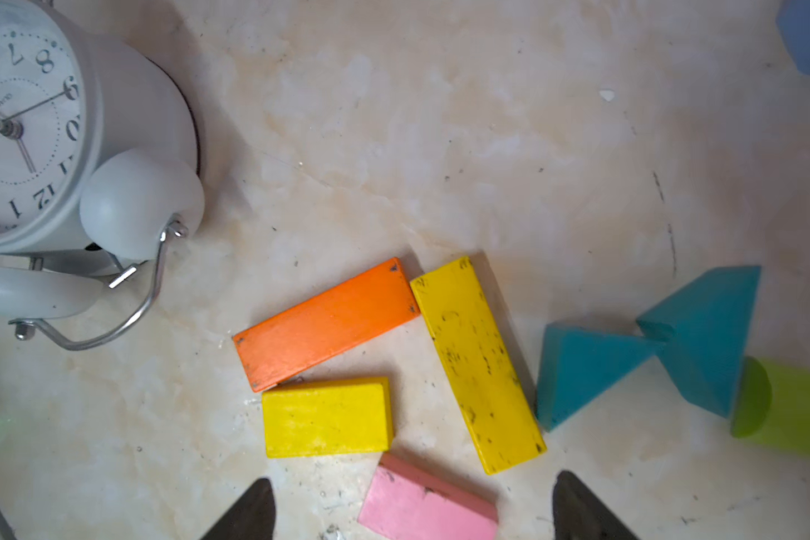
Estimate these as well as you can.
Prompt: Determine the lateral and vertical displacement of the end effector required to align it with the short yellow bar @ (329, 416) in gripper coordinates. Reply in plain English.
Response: The gripper should go 1.5 in left and 1.6 in down.

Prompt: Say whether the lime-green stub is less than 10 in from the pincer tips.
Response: yep

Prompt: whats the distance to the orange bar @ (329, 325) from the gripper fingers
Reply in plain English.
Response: Around 3.9 in to the orange bar @ (329, 325).

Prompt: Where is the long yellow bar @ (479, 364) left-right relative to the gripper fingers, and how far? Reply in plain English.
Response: I'd say 1.3 in right.

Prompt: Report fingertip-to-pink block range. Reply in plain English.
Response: About 3.5 in straight-line.

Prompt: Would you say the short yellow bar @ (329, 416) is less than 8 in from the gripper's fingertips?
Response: yep

